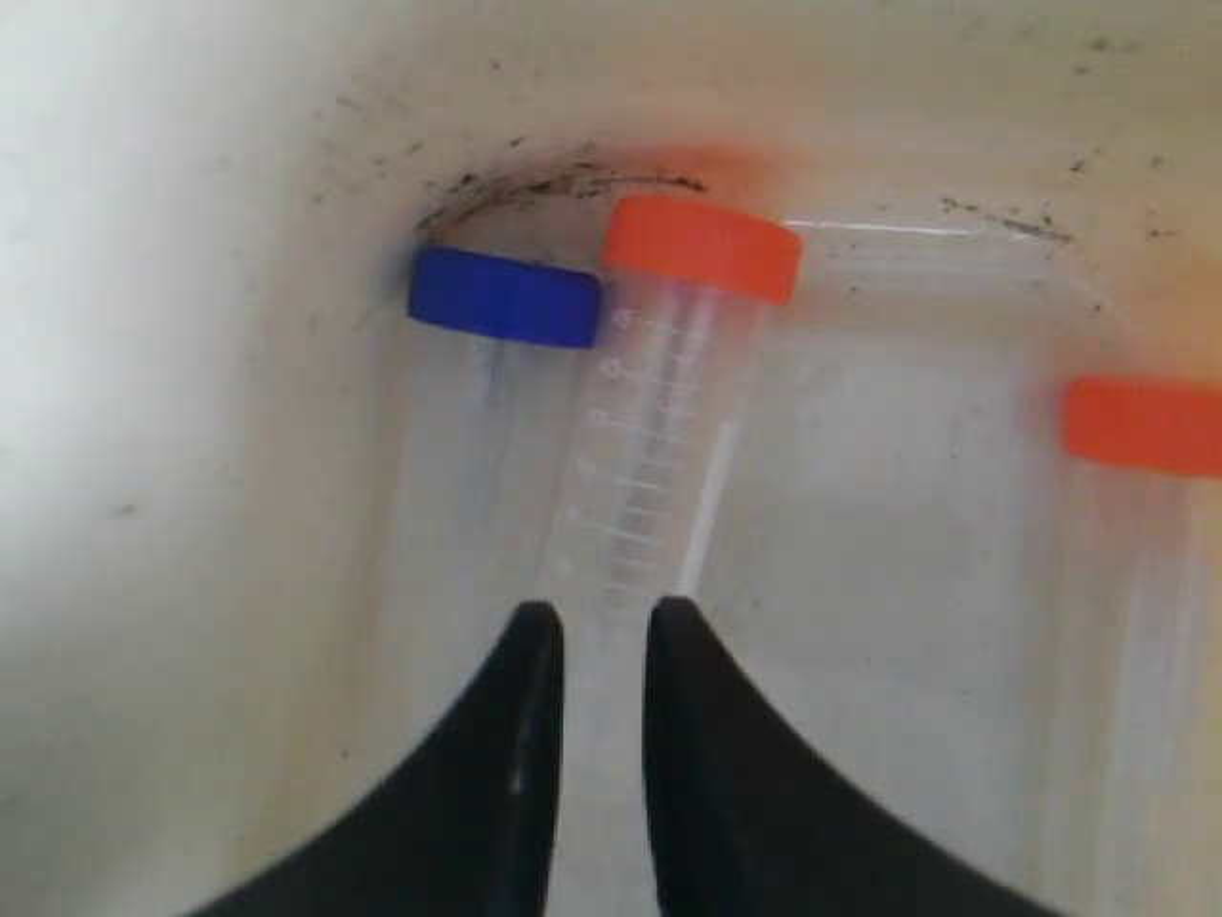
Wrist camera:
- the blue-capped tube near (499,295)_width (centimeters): 3
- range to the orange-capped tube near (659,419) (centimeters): 18
